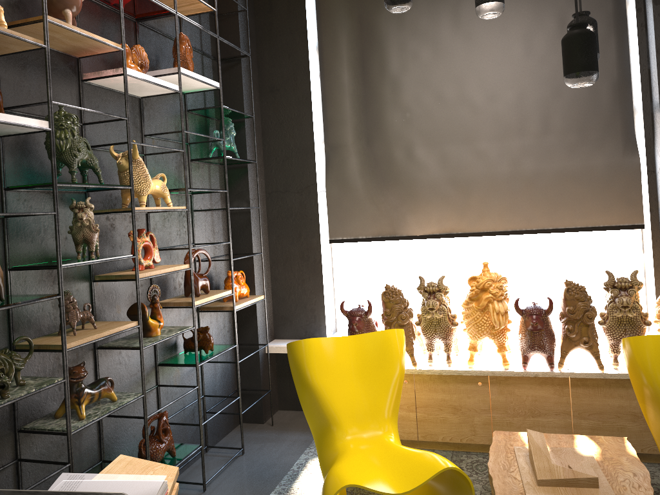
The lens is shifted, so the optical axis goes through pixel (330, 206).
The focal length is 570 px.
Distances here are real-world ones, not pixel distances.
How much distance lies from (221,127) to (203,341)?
59.3 inches

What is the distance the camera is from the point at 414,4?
4.18m

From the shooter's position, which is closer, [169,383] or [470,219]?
[169,383]

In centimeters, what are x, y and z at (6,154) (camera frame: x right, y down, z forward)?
(-137, -22, 241)

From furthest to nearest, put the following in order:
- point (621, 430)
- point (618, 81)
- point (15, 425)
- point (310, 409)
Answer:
point (618, 81), point (621, 430), point (310, 409), point (15, 425)

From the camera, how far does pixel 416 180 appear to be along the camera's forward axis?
416 centimetres

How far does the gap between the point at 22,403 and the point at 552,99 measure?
3.57m

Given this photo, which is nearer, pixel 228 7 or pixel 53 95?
pixel 53 95

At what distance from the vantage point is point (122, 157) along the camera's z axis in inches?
114

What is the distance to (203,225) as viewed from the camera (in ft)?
13.0

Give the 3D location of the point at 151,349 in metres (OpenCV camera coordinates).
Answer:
(-1.03, 0.82, 3.29)

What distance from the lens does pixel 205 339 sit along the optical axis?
3.49 metres

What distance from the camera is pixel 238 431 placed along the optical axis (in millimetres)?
4128

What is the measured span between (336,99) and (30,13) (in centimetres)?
227

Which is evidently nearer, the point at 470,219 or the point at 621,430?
the point at 621,430

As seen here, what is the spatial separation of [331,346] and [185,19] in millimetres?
2062

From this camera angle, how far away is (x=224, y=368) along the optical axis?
4.10 metres

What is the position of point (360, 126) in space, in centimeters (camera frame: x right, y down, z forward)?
(23, -60, 433)

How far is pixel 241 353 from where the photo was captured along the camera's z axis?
4289 millimetres

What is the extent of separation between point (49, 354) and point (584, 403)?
2872mm

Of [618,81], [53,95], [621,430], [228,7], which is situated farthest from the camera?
[228,7]

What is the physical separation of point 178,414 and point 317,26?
2950 mm

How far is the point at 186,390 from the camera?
3608 mm
